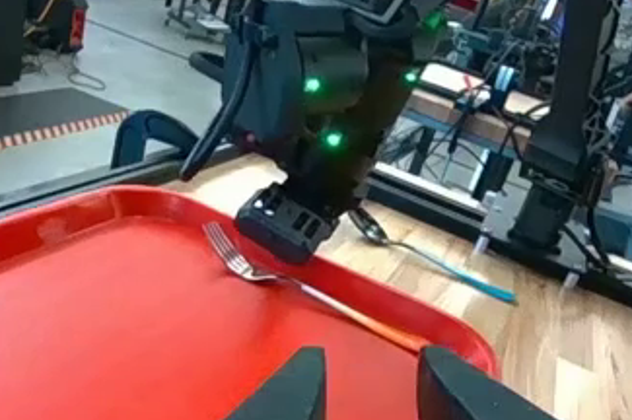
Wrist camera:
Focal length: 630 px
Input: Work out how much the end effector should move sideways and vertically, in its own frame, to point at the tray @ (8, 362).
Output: Left by 7.2 inches / down by 4.4 inches.
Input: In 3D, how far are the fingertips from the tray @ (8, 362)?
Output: 11.9 inches.
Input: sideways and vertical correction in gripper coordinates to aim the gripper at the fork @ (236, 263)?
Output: Left by 3.2 inches / down by 4.7 inches.
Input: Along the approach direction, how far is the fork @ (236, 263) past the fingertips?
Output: 15.6 inches.
